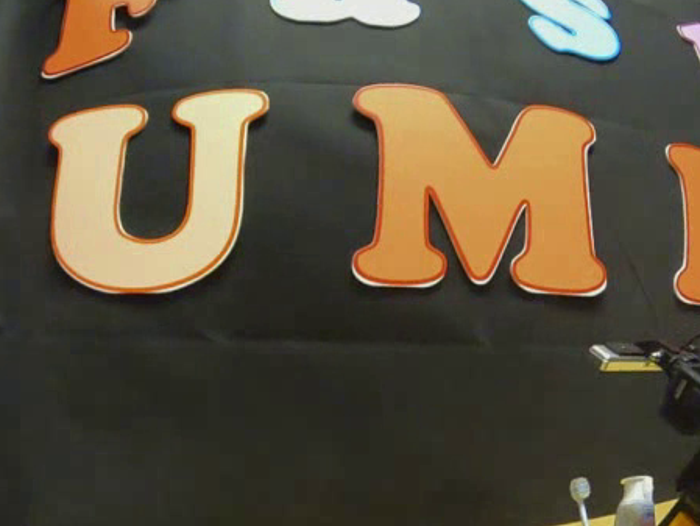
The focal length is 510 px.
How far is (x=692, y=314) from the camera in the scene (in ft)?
2.310

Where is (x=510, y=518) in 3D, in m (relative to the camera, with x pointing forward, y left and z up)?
(0.588, -0.239, -0.392)

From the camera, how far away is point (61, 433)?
523 mm

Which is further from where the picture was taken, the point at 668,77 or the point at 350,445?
the point at 668,77

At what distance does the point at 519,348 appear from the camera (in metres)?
0.636

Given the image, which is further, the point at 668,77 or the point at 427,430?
the point at 668,77

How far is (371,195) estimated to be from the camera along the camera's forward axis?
25.68 inches

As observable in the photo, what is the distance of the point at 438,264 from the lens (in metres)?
0.646

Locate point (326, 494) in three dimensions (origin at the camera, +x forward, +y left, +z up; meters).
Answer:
(0.560, 0.025, -0.325)

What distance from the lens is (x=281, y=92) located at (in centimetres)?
67.3

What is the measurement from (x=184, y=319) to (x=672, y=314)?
74.3cm

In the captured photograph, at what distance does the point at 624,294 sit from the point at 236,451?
61.6 centimetres

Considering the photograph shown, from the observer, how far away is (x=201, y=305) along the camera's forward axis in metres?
0.586

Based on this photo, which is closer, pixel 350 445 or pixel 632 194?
pixel 350 445

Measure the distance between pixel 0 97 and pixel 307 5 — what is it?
20.21 inches

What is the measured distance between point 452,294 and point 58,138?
60.3 cm

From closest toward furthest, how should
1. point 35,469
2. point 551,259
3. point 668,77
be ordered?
point 35,469 < point 551,259 < point 668,77

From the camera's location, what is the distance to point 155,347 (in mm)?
567

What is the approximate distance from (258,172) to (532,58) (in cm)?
52.6

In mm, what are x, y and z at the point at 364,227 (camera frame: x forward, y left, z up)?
(641, -18, 53)

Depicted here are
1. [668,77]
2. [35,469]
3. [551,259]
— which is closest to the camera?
[35,469]

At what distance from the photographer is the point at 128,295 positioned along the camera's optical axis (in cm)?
57.8

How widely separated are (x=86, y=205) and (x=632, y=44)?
3.442 feet
